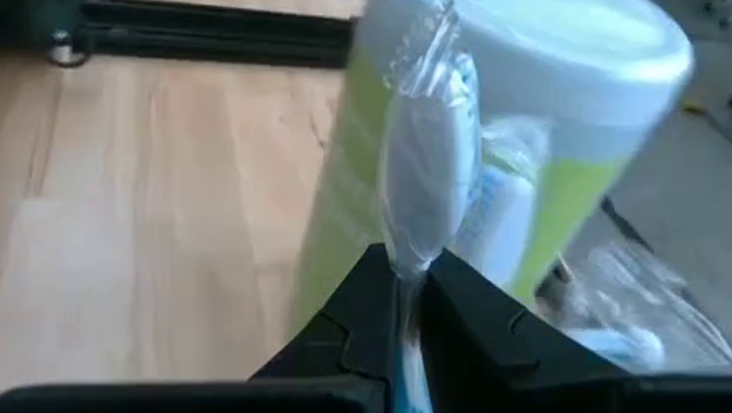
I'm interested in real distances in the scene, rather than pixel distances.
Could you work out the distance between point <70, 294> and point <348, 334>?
roughly 26.8 centimetres
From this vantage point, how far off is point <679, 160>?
roughly 234.9 centimetres
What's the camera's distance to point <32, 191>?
roughly 32.6 centimetres
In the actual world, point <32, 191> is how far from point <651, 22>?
roughly 34.0 centimetres
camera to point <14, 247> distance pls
roughly 29.5 centimetres
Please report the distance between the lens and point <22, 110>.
roughly 37.3 centimetres
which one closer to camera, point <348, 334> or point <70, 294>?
point <348, 334>
